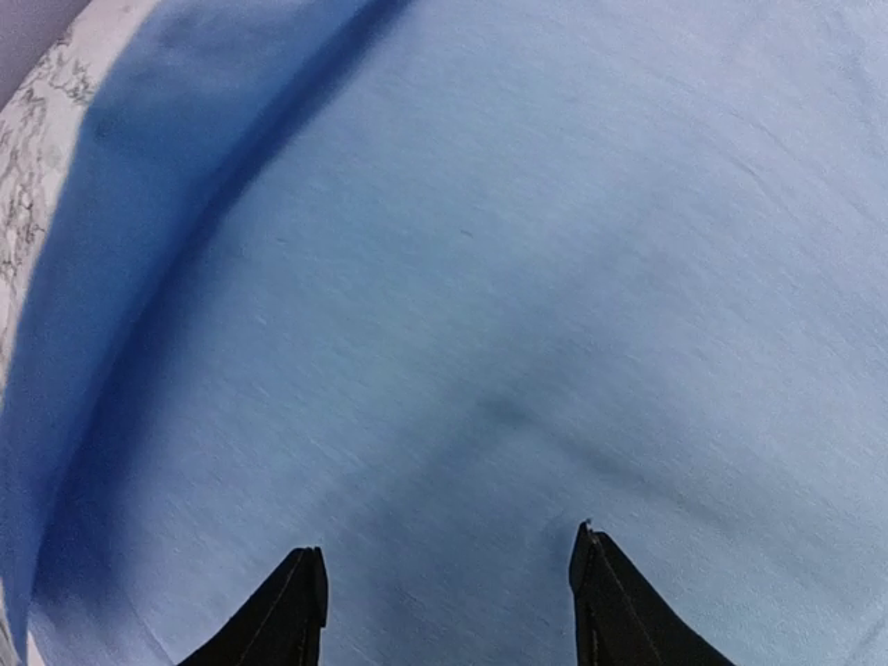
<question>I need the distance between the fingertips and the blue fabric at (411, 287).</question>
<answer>0.076 meters</answer>
